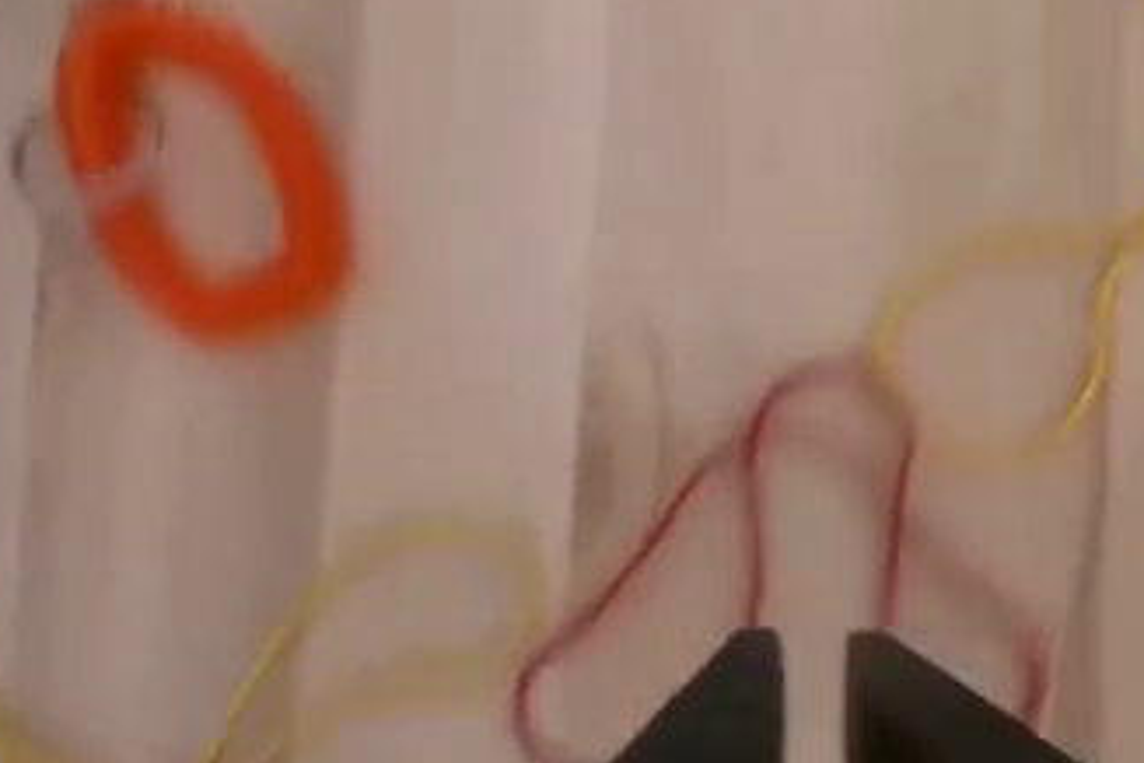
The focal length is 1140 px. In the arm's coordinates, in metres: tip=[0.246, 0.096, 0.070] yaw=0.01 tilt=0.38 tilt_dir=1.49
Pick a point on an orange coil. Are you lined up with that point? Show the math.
Orange coil: pixel (201, 162)
Going straight down, the gripper lands at: (768, 593)
Gap right in the image ≈ -0.096 m
Gap up in the image ≈ 0.073 m
Image right, in the arm's axes = (cos(yaw), sin(yaw)) = (cos(0.01), sin(0.01)) = (1.000, 0.010)
Image up, in the arm's axes = (-sin(yaw), cos(yaw)) = (-0.010, 1.000)
Move = gap right * image right + gap up * image up = -0.096 * (1.000, 0.010) + 0.073 * (-0.010, 1.000) = (-0.097, 0.072) m
Target = tip + move = (0.246, 0.096) + (-0.097, 0.072) = (0.149, 0.168) m
Distance to move = sqrt((-0.097)^2 + 0.072^2) = 0.121 m
Lined up (within 0.02 m)? 0.121 >= 0.02, so no
